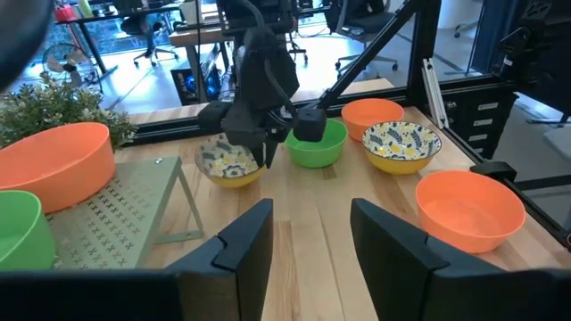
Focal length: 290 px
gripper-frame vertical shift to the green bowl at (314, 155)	Down: 10 cm
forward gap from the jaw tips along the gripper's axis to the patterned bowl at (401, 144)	39 cm
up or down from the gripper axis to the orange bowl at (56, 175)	Down
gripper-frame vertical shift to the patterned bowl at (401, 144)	Down: 9 cm
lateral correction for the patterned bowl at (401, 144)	Right: 19 cm
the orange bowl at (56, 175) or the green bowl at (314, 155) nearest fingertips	The orange bowl
